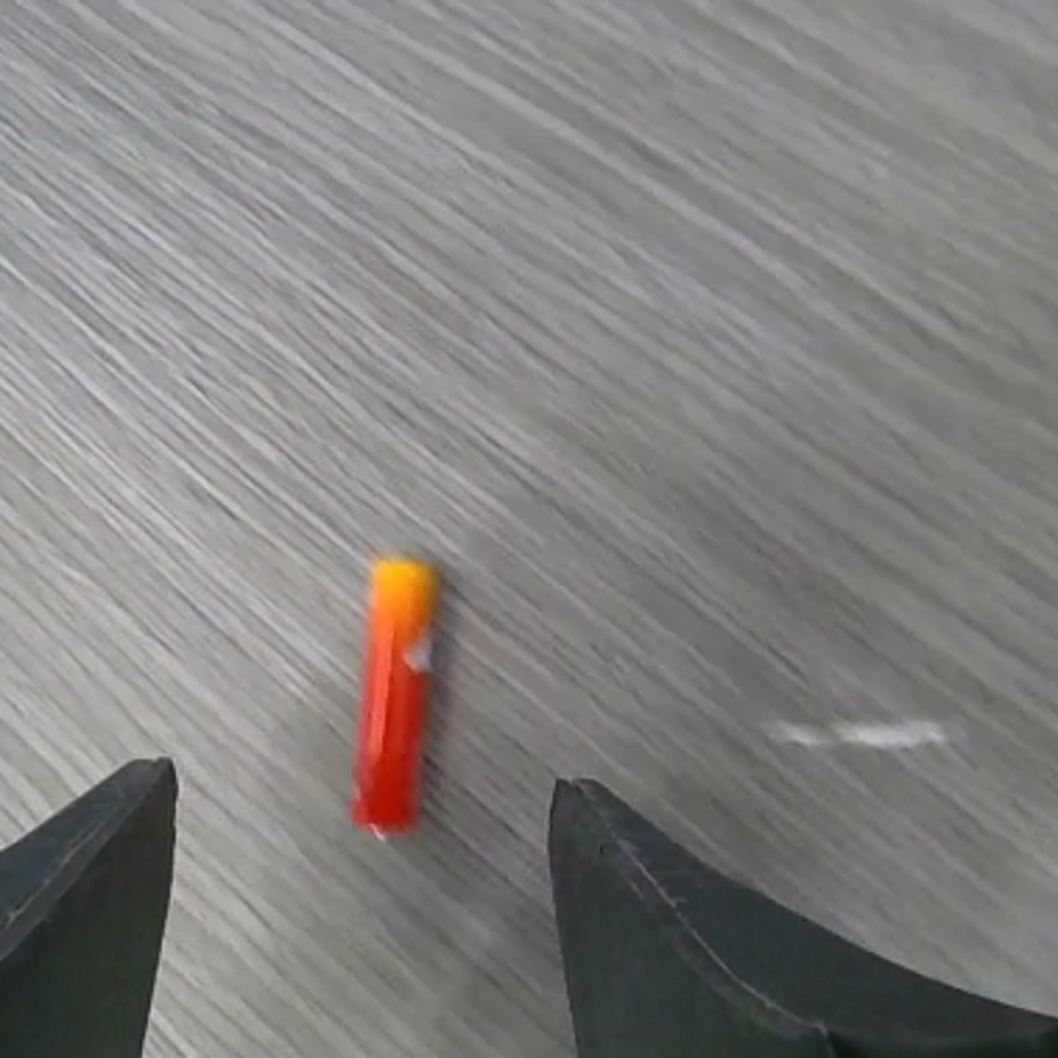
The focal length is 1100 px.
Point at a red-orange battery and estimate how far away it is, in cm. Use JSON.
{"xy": [392, 699], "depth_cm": 17.0}
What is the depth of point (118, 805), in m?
0.13
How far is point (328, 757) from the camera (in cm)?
18.1
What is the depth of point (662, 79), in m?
0.17
